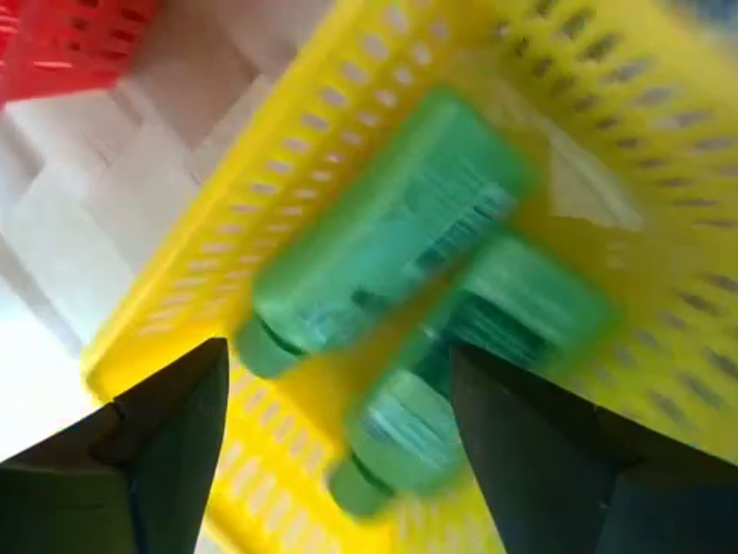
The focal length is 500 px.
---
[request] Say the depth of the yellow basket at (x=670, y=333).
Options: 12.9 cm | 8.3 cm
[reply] 12.9 cm
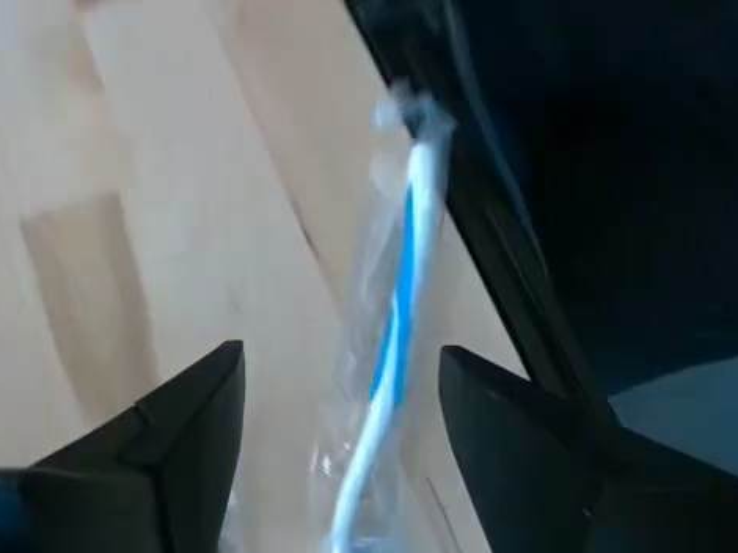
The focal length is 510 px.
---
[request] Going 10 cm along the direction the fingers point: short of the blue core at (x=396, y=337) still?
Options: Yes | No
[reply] No
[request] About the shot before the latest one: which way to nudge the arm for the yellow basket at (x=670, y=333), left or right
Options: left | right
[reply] right
